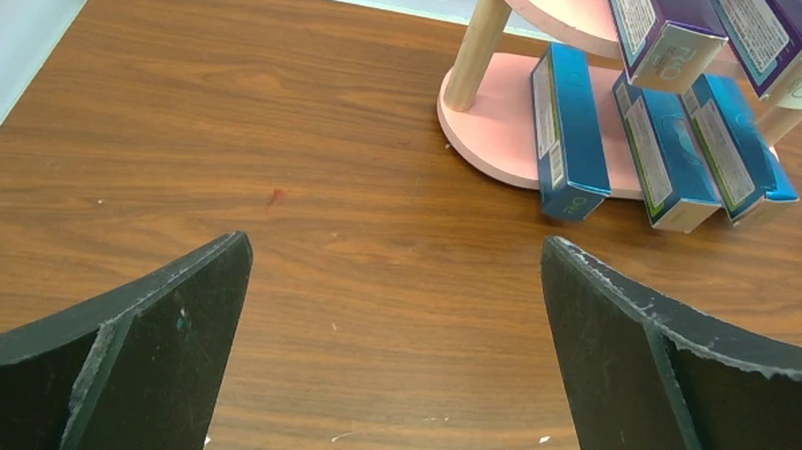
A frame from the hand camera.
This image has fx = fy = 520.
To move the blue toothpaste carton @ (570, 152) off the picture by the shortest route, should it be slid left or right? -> Right.
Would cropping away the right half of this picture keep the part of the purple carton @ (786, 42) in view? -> No.
